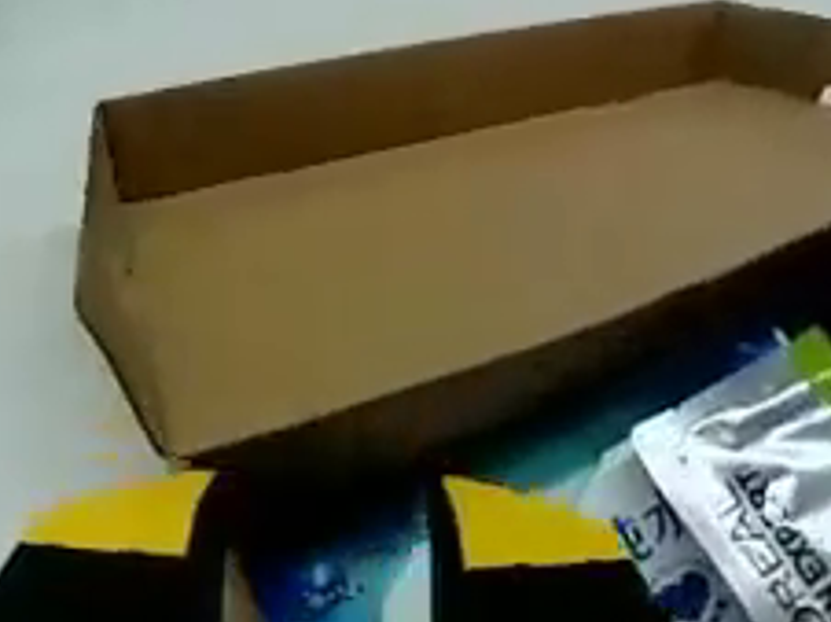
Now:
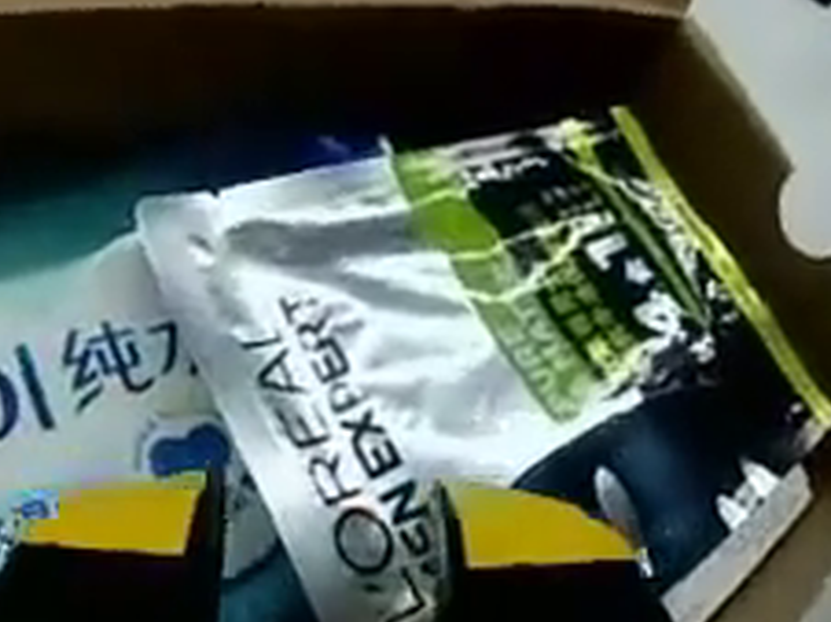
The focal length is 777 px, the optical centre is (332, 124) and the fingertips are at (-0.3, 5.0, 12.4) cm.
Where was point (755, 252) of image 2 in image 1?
out of view
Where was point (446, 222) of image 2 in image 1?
out of view
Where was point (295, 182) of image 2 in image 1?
[730, 385]
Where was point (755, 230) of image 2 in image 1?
out of view
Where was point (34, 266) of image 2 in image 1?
[548, 486]
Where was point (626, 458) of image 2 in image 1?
out of view
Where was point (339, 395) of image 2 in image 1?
[783, 533]
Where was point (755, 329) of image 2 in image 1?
out of view
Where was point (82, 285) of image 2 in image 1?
[592, 493]
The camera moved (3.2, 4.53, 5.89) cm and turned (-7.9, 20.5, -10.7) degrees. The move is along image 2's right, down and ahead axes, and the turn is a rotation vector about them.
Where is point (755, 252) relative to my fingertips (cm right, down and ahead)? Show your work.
In image 1: out of view, so can't triangulate
Depth by eye ≈ 21.2 cm
Right of the camera ≈ 13.1 cm
Down from the camera ≈ 3.9 cm
From the fingertips = (right, down, depth) - fingertips = (13.1, 3.9, 21.2) - (-0.3, 5.0, 12.4) = (13.4, -1.1, 8.8) cm
Between the fingers? no
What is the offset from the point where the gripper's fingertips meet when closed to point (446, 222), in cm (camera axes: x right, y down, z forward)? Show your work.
In image 1: out of view, so can't triangulate
Depth by eye ≈ 17.5 cm
Right of the camera = (x - centre x) · depth / focal length = (446 - 332) · 17.5 / 777 = 2.6 cm
Down from the camera = (y - centre y) · depth / focal length = (222 - 124) · 17.5 / 777 = 2.2 cm
From the fingertips = (right, down, depth) - fingertips = (2.6, 2.2, 17.5) - (-0.3, 5.0, 12.4) = (2.9, -2.8, 5.1) cm
Between the fingers? no
